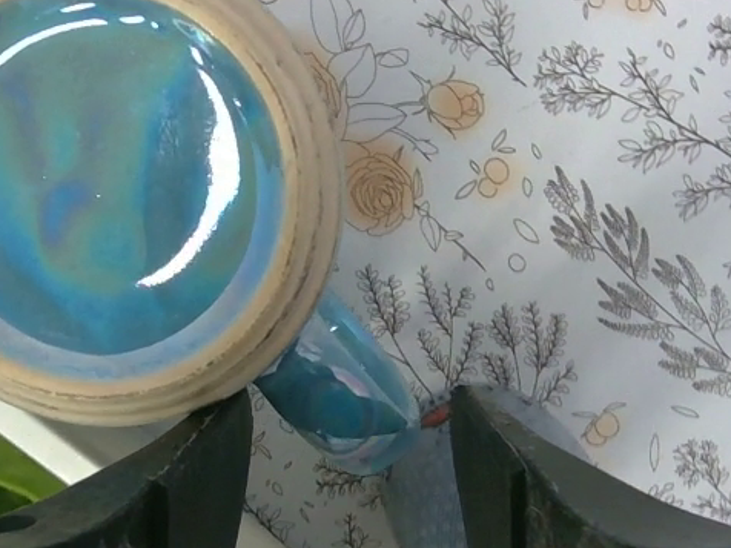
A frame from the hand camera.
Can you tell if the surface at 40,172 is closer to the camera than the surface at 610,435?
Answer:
Yes.
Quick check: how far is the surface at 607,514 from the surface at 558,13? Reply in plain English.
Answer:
That's roughly 192 millimetres.
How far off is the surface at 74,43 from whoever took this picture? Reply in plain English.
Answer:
Estimated at 107 millimetres.
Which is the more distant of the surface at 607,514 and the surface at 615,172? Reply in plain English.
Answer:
My answer is the surface at 615,172.
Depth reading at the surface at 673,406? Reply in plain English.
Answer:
It's about 241 millimetres away.
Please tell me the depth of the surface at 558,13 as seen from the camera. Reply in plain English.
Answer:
It's 225 millimetres away.
